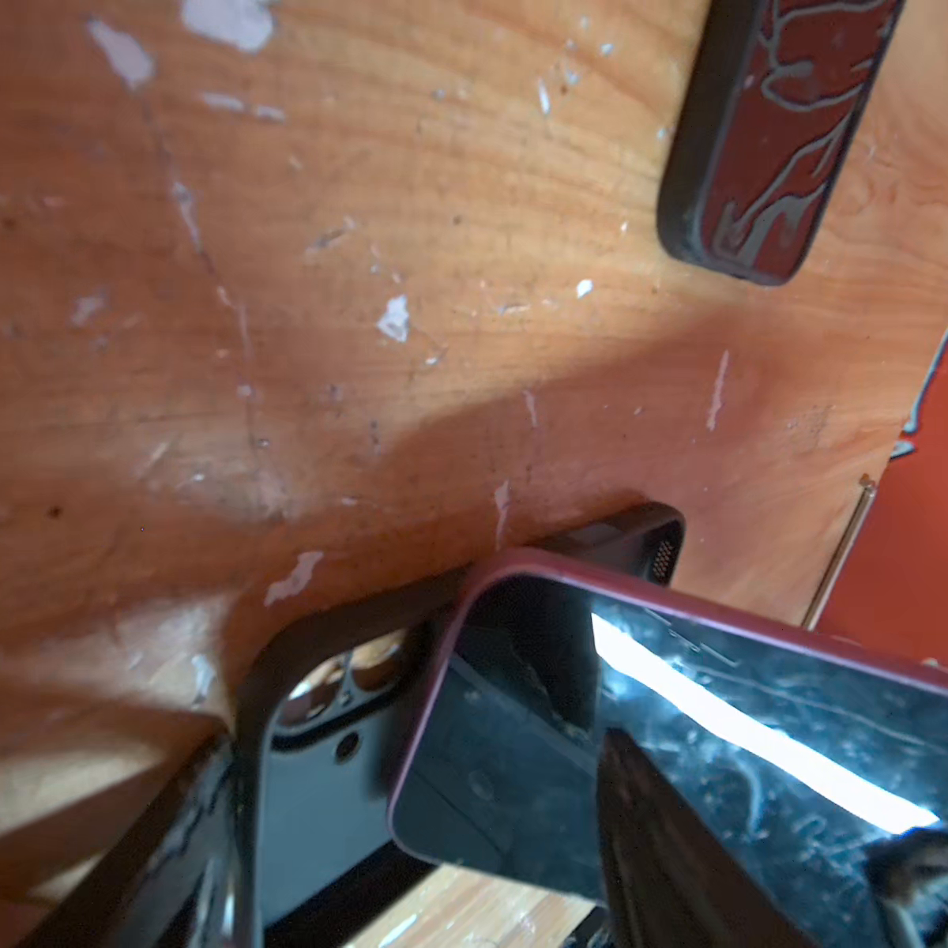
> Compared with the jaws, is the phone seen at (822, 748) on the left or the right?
right
